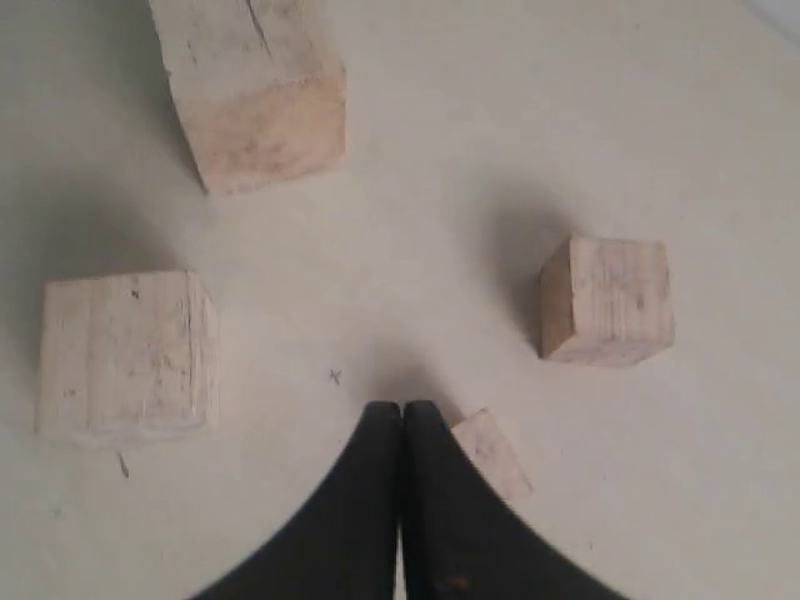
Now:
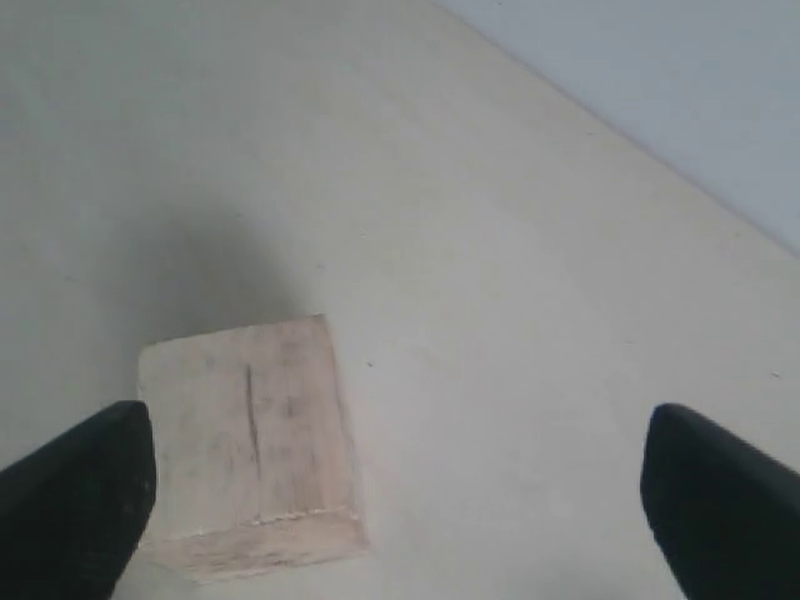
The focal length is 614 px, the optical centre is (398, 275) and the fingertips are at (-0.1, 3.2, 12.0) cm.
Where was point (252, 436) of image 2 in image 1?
[257, 30]
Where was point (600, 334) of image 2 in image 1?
out of view
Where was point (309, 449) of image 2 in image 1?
[306, 37]
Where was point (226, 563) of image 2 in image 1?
[240, 156]
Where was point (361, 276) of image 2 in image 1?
out of view
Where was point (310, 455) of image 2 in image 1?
[308, 41]
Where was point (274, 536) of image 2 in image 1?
[283, 114]
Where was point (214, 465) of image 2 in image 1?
[232, 48]
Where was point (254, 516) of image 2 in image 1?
[273, 79]
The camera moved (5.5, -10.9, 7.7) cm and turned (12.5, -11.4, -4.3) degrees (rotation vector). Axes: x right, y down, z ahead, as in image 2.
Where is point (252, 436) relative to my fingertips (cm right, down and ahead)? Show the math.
Match in image 1: (257, 30)
Lens distortion: small
With the camera's turn undone = (257, 30) rotated by (-12.5, 11.4, 4.3) degrees = (399, 174)
Shift in y = 174 - 436 = -262 px
Pixels from centre = 174 - 275 = -101 px
Depth = (focal length · move down - pixels from centre · move ahead) / shift = (614 · (-10.9) - (-101) · 7.7) / (-262) = (-6692.6 - (-777.7)) / (-262) = -5914.9 / (-262) = 22.6 cm
Right of the camera = (x - centre x) · depth / focal length = (252 - 398) · 22.6 / 614 = -5.4 cm
Down from the camera = (y - centre y) · depth / focal length = (436 - 275) · 22.6 / 614 = 5.9 cm
Offset = (right, down, depth) - fingertips = (-5.4, 5.9, 22.6) - (-0.1, 3.2, 12.0) = (-5.3, 2.7, 10.6) cm
Is that point where the fingertips would close? no
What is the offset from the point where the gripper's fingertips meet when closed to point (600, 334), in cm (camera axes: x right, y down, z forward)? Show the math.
Match in image 1: out of view, so can't triangulate
Depth ≈ 33.1 cm
Right of the camera = (x - centre x) · depth / focal length = (600 - 398) · 33.1 / 614 = 10.9 cm
Down from the camera = (y - centre y) · depth / focal length = (334 - 275) · 33.1 / 614 = 3.2 cm
Offset = (right, down, depth) - fingertips = (10.9, 3.2, 33.1) - (-0.1, 3.2, 12.0) = (11.0, 0.0, 21.1) cm
Is that point where the fingertips would close? no
